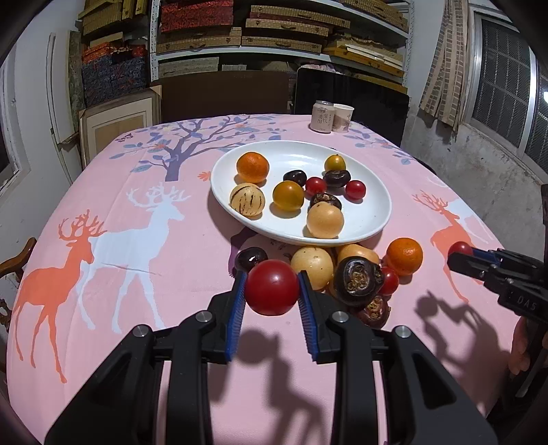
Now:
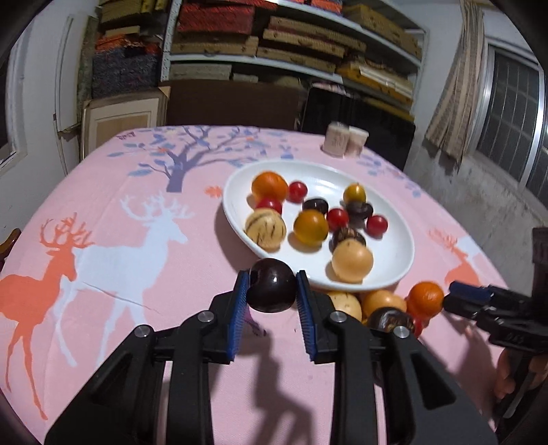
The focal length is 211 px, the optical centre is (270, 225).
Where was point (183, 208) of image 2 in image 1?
[180, 193]
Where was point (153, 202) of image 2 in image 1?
[154, 191]
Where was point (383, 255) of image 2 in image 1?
[362, 216]
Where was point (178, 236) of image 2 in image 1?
[177, 215]
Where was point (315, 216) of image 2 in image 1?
[290, 185]
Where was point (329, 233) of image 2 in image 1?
[306, 199]
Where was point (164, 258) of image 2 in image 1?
[165, 233]
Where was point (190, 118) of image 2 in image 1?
[183, 113]
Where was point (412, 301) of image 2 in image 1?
[389, 256]
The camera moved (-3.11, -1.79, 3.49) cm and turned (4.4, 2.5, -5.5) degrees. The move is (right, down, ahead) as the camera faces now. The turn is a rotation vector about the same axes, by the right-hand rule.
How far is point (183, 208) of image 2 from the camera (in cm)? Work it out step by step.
Same point in image 1: (180, 193)
Lens distortion: too large to triangulate
Estimated depth ≈ 25.3 cm
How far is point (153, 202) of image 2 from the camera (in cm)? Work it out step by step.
Same point in image 1: (154, 191)
Lens distortion: too large to triangulate
Estimated depth ≈ 25.1 cm
